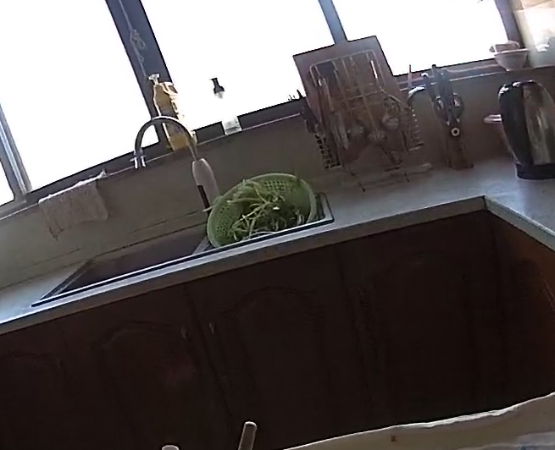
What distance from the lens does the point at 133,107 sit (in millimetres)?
1825

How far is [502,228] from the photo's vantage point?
101.3 centimetres

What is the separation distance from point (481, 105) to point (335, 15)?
0.591m

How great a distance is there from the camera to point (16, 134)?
1.859m

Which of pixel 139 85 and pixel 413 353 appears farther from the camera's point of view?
pixel 139 85

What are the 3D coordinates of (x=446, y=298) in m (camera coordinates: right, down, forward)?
(0.389, 0.147, 1.142)

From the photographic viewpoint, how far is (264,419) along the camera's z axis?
1234mm

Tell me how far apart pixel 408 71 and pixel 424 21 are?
281 mm

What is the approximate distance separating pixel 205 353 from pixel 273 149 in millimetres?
718

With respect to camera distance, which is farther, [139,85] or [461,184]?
[139,85]

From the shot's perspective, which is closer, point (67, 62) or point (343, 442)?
point (343, 442)

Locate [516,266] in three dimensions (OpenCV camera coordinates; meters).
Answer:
(0.483, 0.055, 0.974)

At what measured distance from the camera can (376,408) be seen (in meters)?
1.216

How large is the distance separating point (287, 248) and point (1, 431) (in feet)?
3.215

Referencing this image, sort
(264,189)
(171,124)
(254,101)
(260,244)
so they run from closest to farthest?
(260,244)
(264,189)
(171,124)
(254,101)

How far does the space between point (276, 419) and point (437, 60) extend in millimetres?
1306

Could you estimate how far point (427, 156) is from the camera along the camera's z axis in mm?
1472

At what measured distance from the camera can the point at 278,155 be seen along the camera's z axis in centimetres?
163.8

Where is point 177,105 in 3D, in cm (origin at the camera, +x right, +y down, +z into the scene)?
(-30.5, -39.5, 164.7)

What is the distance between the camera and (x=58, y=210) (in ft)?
5.522

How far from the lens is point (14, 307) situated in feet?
4.352

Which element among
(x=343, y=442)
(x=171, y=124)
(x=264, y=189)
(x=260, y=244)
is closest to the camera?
(x=343, y=442)

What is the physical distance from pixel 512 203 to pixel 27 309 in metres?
1.192
